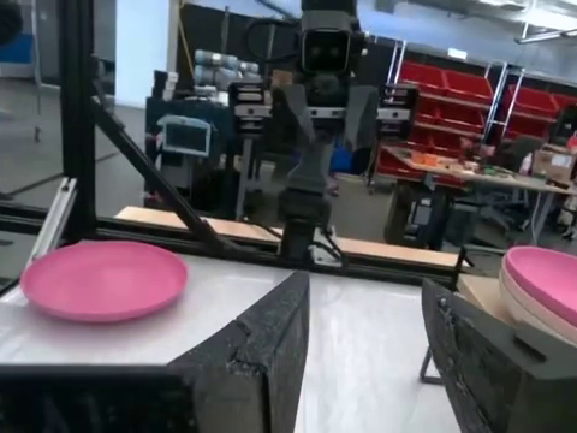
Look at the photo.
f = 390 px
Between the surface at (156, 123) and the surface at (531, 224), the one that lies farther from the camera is the surface at (531, 224).
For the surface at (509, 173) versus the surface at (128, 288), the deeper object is the surface at (509, 173).
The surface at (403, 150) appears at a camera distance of three hundred nineteen centimetres.
